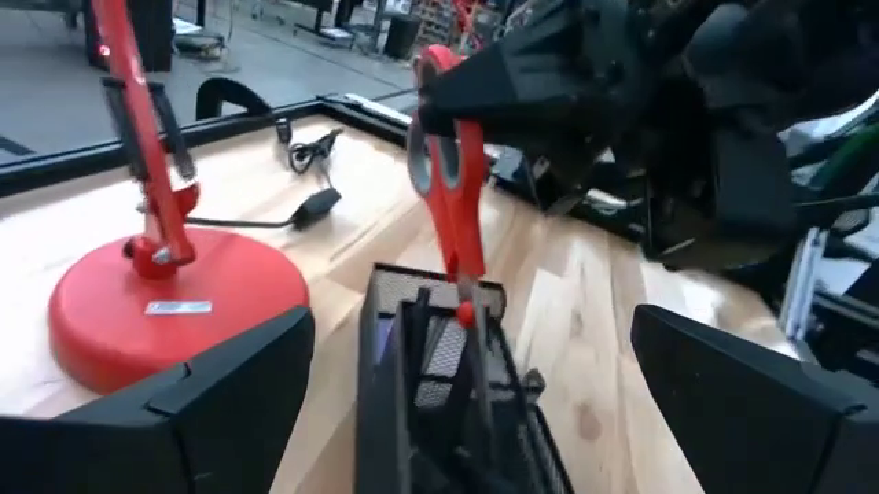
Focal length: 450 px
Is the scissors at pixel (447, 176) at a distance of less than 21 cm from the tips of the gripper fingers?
yes

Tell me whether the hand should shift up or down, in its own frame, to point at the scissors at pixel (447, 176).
up

